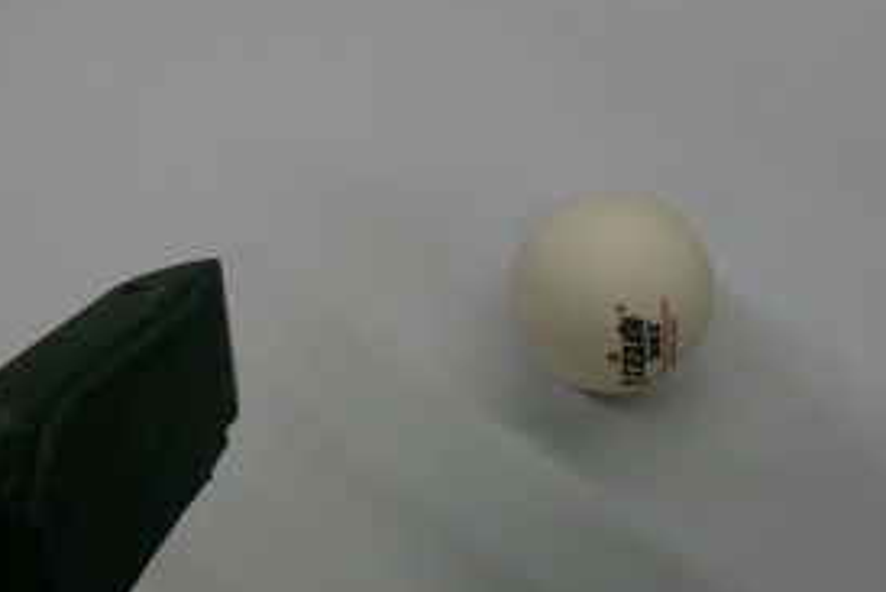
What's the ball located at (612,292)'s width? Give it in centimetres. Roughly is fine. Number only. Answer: 4
